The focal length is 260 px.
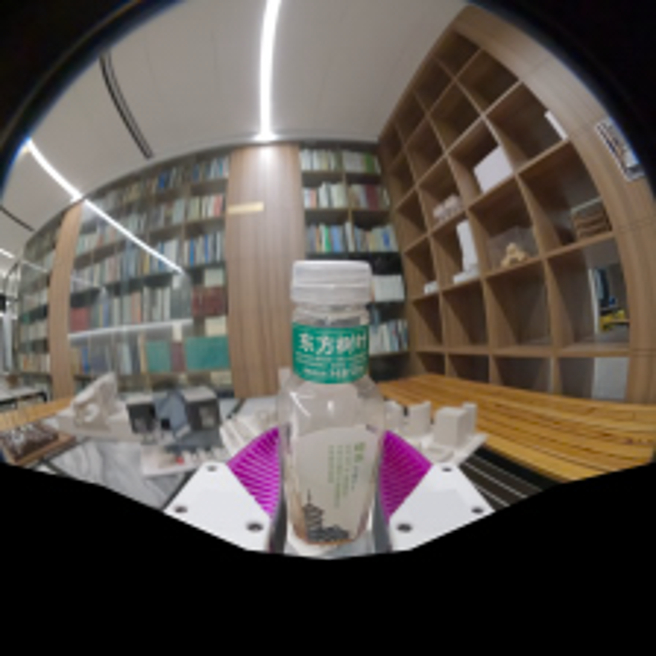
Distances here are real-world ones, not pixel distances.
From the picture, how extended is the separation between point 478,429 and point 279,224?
2.264 meters

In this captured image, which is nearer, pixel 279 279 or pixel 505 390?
pixel 505 390

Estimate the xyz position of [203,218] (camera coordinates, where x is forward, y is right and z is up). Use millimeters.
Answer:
(2144, -1230, 1075)

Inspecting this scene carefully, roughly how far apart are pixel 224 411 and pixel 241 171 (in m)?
2.358

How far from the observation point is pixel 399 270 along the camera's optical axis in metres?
2.876

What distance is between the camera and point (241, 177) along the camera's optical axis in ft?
7.289

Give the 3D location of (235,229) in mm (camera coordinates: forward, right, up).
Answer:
(2199, -879, 925)

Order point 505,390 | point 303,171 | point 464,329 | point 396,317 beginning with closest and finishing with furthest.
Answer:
point 505,390 < point 464,329 < point 303,171 < point 396,317

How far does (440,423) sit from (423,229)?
2374 mm

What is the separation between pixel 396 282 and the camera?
2.447m

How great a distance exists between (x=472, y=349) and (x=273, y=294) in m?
1.699

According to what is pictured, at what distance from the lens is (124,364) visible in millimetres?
1933

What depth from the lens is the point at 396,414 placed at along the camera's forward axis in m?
0.704

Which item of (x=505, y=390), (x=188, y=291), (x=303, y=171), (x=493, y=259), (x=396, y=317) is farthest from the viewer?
(x=396, y=317)

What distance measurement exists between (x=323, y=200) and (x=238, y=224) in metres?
0.869

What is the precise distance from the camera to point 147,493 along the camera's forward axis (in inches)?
14.77

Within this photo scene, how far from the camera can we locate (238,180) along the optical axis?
2.215m

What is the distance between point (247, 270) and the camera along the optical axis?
2204 mm

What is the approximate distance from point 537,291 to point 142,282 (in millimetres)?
3440

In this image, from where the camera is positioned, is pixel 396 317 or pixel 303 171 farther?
pixel 396 317

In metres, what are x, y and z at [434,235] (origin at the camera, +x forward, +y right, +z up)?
(1.899, 0.882, 0.758)

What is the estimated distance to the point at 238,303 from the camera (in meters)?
2.180

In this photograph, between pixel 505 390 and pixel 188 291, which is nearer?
pixel 505 390
